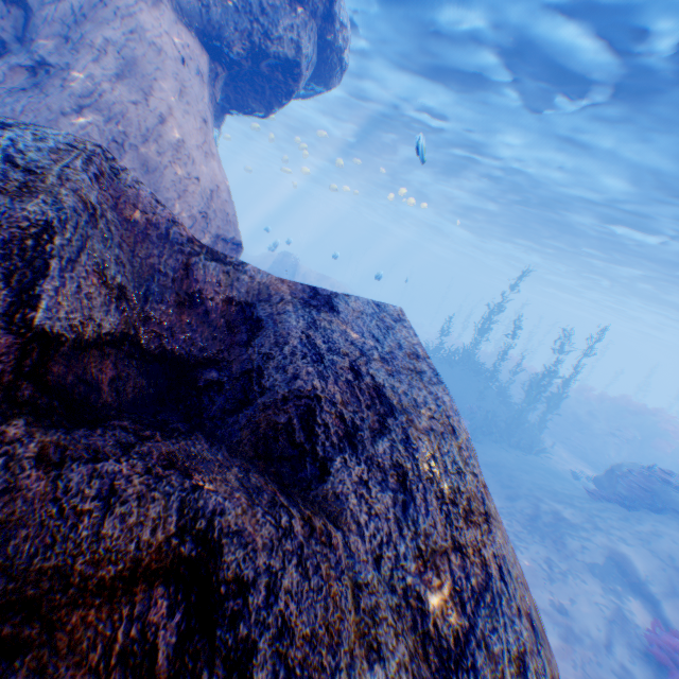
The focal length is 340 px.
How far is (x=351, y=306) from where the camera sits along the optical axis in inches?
114

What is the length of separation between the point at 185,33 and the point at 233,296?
21.8 feet

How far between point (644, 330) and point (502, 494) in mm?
53770

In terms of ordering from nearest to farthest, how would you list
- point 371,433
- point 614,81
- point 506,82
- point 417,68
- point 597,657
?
point 371,433, point 597,657, point 614,81, point 506,82, point 417,68

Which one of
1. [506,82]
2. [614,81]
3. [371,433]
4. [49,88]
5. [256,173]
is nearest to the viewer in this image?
[371,433]

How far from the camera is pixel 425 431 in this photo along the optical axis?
6.79 feet

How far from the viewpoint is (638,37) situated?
7.84m

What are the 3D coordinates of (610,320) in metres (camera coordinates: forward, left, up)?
(55.44, -44.26, 3.03)

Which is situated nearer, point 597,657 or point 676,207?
point 597,657

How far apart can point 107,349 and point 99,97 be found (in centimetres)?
536

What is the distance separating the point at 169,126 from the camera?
5656 mm

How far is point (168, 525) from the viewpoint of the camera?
1.32 meters

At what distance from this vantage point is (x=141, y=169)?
5.41m

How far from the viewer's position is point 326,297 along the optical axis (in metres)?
2.89

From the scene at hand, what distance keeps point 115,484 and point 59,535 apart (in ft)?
0.69

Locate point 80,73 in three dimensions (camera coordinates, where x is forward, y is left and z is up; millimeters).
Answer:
(4965, 3793, 3887)

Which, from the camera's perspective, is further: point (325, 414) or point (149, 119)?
point (149, 119)

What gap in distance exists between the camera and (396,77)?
542 inches

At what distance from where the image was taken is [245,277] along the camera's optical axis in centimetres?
277

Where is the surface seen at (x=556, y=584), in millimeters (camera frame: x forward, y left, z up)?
(8781, -5612, -6325)

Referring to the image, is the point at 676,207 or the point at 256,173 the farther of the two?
the point at 256,173

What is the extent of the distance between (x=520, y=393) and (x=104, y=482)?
29.6 m

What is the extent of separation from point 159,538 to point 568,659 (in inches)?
393
